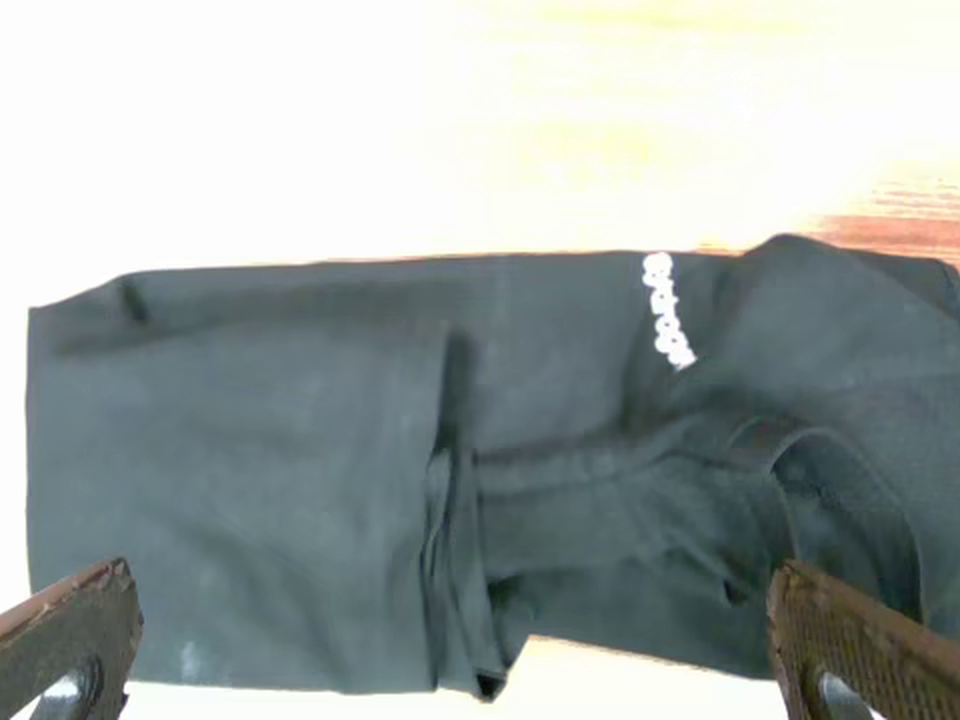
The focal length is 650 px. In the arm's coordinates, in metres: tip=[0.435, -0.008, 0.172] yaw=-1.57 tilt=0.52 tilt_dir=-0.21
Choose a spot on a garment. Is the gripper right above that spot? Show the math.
Garment: at (401, 463)
Where the gripper would land: (406, 470)
Offset right in the picture: about -0.002 m
Offset up in the picture: about 0.003 m
Picture right, in the arm's axes = (cos(yaw), sin(yaw)) = (cos(-1.57), sin(-1.57)) = (0.001, -1.000)
Picture up, in the arm's axes = (-sin(yaw), cos(yaw)) = (1.000, 0.001)
Move = offset right * picture right + offset up * picture up = -0.002 * (0.001, -1.000) + 0.003 * (1.000, 0.001) = (0.003, 0.002) m
Goal = tip + move = (0.435, -0.008) + (0.003, 0.002) = (0.438, -0.006) m
Distance to move = sqrt(0.003^2 + 0.002^2) = 0.004 m
Lined up (within 0.02 m)? 0.004 < 0.02, so yes
